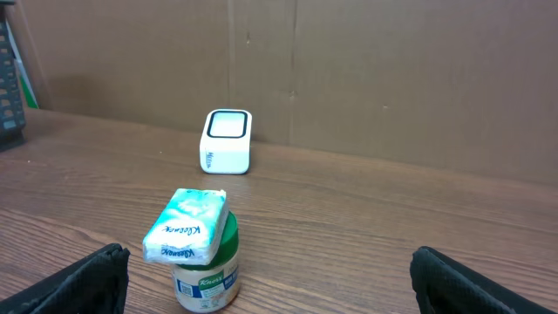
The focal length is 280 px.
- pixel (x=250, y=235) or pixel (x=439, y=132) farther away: Pixel (x=439, y=132)
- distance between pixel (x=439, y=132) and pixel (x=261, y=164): 14 inches
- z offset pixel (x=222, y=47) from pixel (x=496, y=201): 6 inches
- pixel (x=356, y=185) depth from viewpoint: 20 inches
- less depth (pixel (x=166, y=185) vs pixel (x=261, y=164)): Pixel (x=166, y=185)
